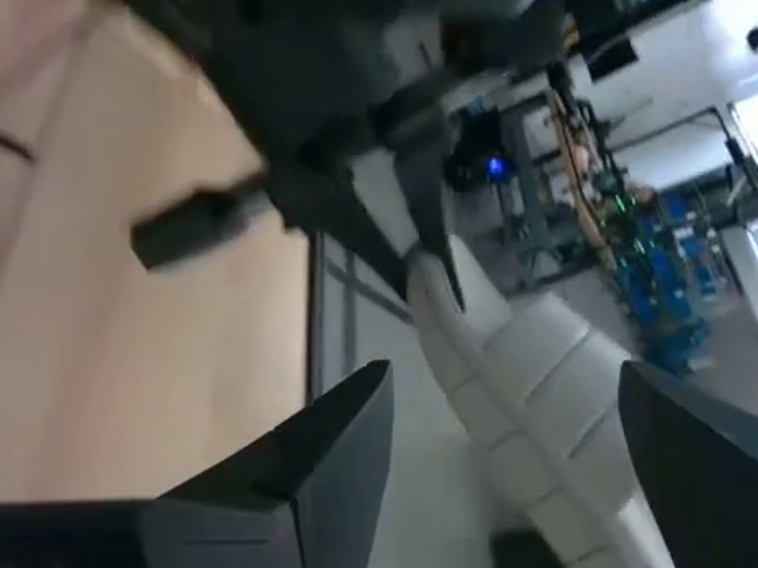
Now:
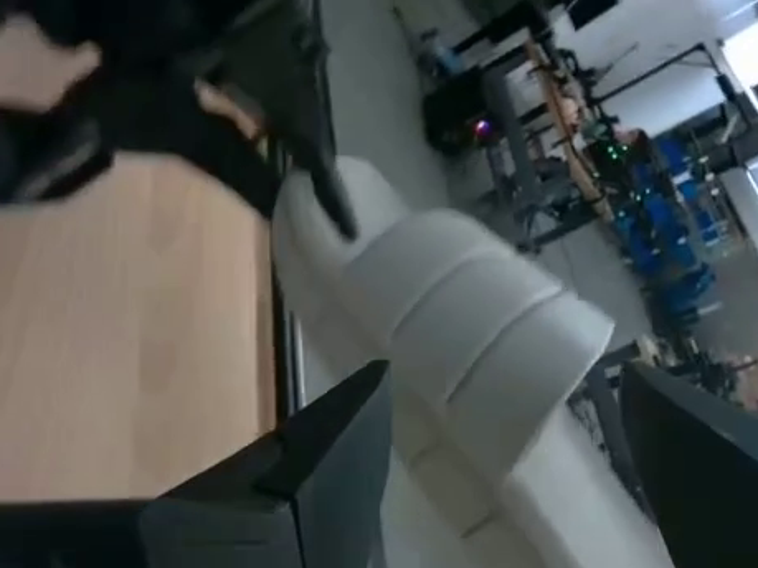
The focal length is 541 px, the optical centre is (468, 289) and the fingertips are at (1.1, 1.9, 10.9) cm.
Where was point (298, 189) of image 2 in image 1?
[434, 272]
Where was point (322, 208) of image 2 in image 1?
[452, 289]
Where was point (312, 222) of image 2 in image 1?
[447, 301]
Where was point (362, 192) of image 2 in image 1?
[465, 272]
